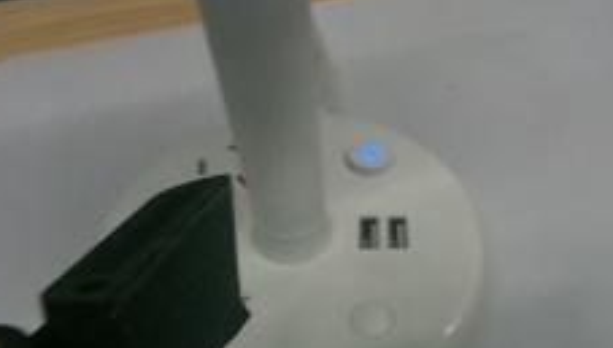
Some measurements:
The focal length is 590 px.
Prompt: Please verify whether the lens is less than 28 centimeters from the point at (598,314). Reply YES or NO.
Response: YES

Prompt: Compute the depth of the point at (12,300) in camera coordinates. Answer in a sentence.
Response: Along the camera's viewing axis, the point at (12,300) is 20.9 centimeters out.

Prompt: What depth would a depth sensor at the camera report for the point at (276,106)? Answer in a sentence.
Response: The depth of the point at (276,106) is 13.5 centimeters.

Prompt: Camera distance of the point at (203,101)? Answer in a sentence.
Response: The point at (203,101) has a depth from the camera of 27.6 centimeters.

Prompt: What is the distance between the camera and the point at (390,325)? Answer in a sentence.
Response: The distance between the lens and the point at (390,325) is 15.6 centimeters.

